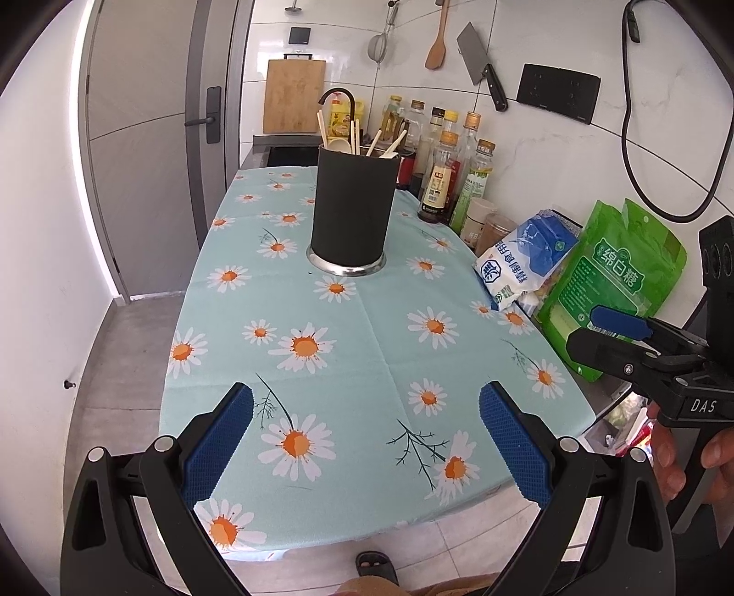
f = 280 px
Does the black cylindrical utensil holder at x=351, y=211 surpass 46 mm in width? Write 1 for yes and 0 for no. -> 1
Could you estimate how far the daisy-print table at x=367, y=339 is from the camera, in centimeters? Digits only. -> 30.7
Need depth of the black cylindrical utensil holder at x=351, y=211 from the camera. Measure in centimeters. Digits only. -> 33.5
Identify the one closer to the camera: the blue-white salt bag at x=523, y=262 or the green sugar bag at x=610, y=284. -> green sugar bag
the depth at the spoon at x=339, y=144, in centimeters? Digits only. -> 34.4
